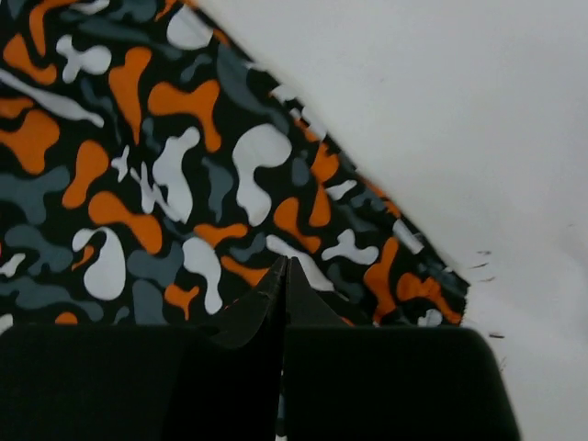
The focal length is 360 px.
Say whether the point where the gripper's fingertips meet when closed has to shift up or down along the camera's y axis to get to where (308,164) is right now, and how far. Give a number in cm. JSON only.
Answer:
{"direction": "up", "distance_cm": 5.3}

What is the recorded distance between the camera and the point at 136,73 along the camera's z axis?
209 mm

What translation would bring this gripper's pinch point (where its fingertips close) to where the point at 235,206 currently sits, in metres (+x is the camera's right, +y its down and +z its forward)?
(-0.034, -0.026, 0.070)

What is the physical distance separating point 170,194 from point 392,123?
0.166 m

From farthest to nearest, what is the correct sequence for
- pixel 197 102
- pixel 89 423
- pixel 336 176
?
1. pixel 336 176
2. pixel 197 102
3. pixel 89 423

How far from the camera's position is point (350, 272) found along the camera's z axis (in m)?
0.242

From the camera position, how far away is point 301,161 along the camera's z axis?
0.227 meters

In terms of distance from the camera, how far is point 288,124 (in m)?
0.235

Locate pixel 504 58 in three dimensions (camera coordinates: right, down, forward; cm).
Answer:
(15.2, -12.0, 26.8)

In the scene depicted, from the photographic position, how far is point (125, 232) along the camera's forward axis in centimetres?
26.1

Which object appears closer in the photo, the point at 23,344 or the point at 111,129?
the point at 23,344

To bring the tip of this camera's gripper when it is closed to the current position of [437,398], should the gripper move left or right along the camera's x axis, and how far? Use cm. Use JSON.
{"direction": "right", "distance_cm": 1.7}

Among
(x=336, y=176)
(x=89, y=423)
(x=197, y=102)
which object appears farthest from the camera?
(x=336, y=176)

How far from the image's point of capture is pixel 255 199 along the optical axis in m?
0.219

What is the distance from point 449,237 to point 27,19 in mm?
323

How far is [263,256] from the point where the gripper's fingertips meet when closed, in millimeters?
83

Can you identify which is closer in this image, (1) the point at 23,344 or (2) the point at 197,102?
(1) the point at 23,344

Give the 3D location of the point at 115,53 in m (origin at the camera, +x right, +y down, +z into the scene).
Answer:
(-0.110, -0.096, 0.210)

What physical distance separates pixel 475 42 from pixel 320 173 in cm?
15.5

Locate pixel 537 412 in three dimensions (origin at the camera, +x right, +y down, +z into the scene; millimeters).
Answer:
(199, 165, 301)

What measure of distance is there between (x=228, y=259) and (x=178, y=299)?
0.059 m

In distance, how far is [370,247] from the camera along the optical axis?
244 mm

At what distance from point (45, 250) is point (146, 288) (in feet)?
0.254

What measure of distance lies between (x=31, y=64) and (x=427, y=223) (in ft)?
0.948

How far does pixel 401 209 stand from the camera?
276mm

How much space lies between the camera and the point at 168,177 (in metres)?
0.215

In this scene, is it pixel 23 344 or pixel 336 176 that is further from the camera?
pixel 336 176
